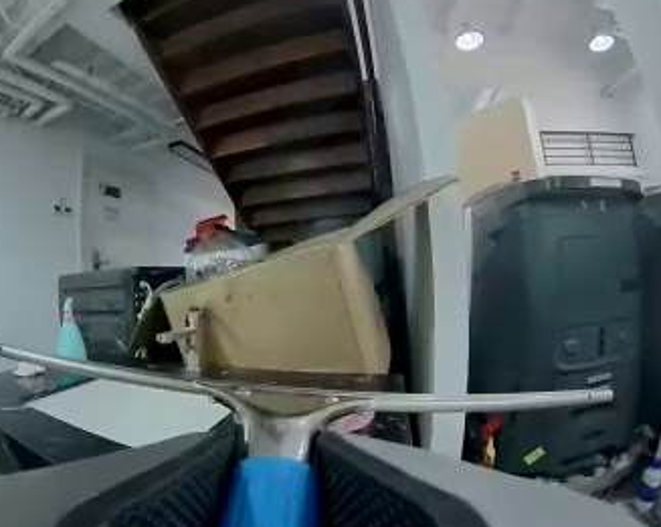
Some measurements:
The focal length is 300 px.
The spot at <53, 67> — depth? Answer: Roughly 1.34 m from the viewpoint.
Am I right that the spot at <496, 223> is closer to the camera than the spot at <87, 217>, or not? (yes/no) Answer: Yes
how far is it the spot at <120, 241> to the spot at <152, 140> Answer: The distance is about 1.10 m.
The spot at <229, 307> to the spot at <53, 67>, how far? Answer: Best guess: 2.20 m.
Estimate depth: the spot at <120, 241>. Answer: 2.63 m or so.
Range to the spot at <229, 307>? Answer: It's about 0.70 m away.
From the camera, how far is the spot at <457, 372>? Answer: Depth: 0.80 m.
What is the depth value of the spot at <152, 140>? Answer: Its depth is about 2.70 m.
